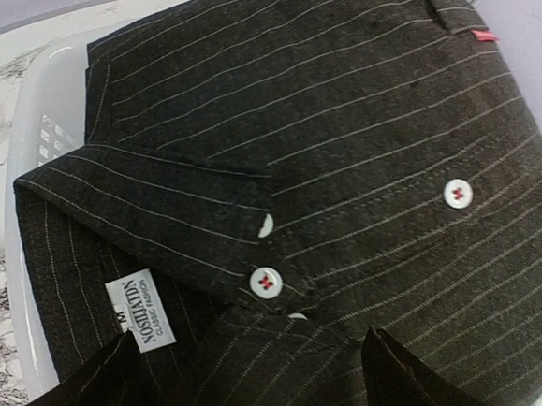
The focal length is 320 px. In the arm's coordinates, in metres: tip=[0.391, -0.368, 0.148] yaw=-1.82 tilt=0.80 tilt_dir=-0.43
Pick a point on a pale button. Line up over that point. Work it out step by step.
Pale button: pixel (266, 283)
Where the gripper would land: (245, 347)
Error right in the image ≈ 0.007 m
Error up in the image ≈ 0.022 m
Image right, in the arm's axes = (cos(yaw), sin(yaw)) = (cos(-1.82), sin(-1.82)) = (-0.247, -0.969)
Image up, in the arm's axes = (-sin(yaw), cos(yaw)) = (0.969, -0.247)
Move = error right × image right + error up × image up = 0.007 × (-0.247, -0.969) + 0.022 × (0.969, -0.247) = (0.020, -0.012) m
New position = tip + move = (0.391, -0.368) + (0.020, -0.012) = (0.411, -0.380) m
Distance to move = √(0.020² + (-0.012)²) = 0.023 m
Lined up already (within 0.02 m)? 0.023 ≥ 0.02, so no
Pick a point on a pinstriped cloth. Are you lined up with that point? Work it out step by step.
Pinstriped cloth: pixel (322, 92)
Where the gripper would land: (245, 347)
Error right in the image ≈ 0.027 m
Error up in the image ≈ 0.093 m
Image right, in the arm's axes = (cos(yaw), sin(yaw)) = (cos(-1.82), sin(-1.82)) = (-0.247, -0.969)
Image up, in the arm's axes = (-sin(yaw), cos(yaw)) = (0.969, -0.247)
Move = error right × image right + error up × image up = 0.027 × (-0.247, -0.969) + 0.093 × (0.969, -0.247) = (0.083, -0.049) m
New position = tip + move = (0.391, -0.368) + (0.083, -0.049) = (0.474, -0.417) m
Distance to move = √(0.083² + (-0.049)²) = 0.096 m
Lined up (within 0.02 m)? 0.096 ≥ 0.02, so no
